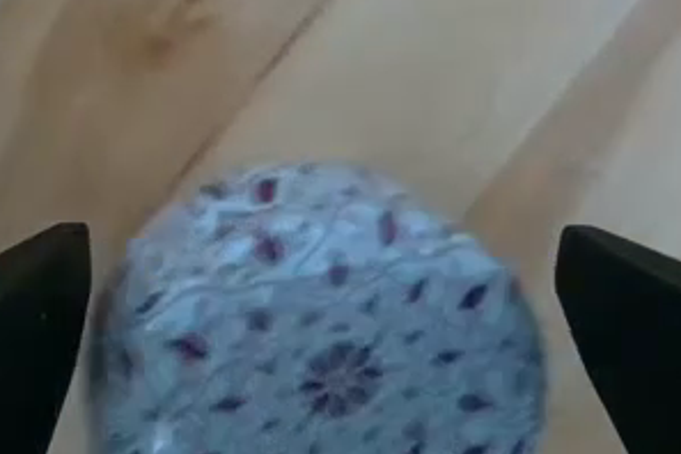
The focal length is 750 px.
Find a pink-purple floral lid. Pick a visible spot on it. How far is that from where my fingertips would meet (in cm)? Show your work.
Where the fingertips would meet: at (330, 256), depth ≈ 11.0 cm
Pink-purple floral lid: at (317, 370), depth ≈ 9.2 cm
Ahead = object depth − fingertip depth = 9.2 − 11.0 = -1.8 cm
Right of the fingertips ≈ -0.3 cm
Down from the fingertips ≈ 1.1 cm
Total distance = √(ahead² + right² + down²) = √((-1.8)² + (-0.3)² + 1.1²) = 2.1 cm
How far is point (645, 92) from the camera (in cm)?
14.1
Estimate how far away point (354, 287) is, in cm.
9.0
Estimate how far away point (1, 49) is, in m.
0.108
